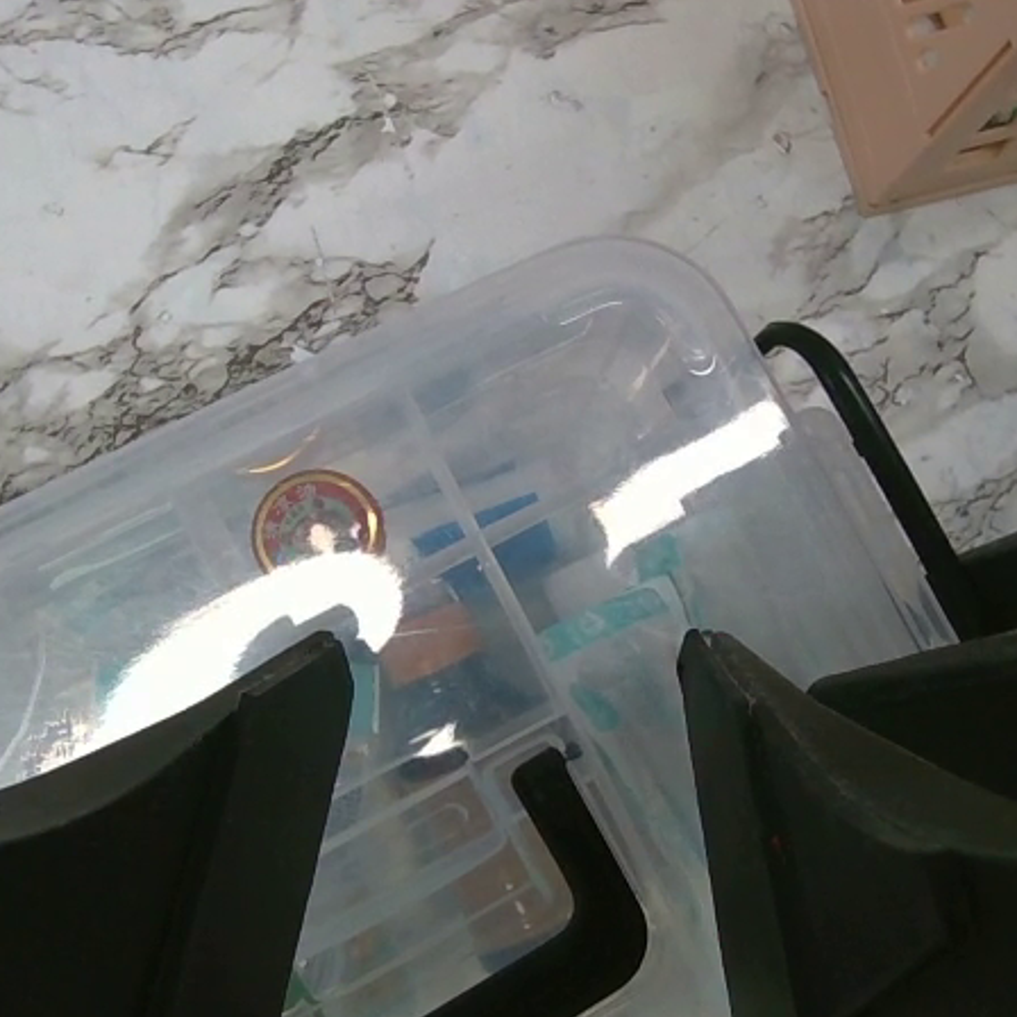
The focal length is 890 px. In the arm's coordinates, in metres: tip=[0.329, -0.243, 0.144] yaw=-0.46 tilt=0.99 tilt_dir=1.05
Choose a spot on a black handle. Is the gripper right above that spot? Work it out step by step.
Black handle: pixel (591, 959)
Spot straight below the gripper: (511, 650)
Error right in the image: about 0.013 m
Error up in the image: about -0.051 m
Image right, in the arm's axes = (cos(yaw), sin(yaw)) = (cos(-0.46), sin(-0.46)) = (0.896, -0.444)
Image up, in the arm's axes = (-sin(yaw), cos(yaw)) = (0.444, 0.896)
Move = error right * image right + error up * image up = 0.013 * (0.896, -0.444) + (-0.051) * (0.444, 0.896) = (-0.011, -0.051) m
Target = tip + move = (0.329, -0.243) + (-0.011, -0.051) = (0.318, -0.294) m
Distance to move = sqrt((-0.011)^2 + (-0.051)^2) = 0.052 m
Lined up (within 0.02 m)? 0.052 >= 0.02, so no
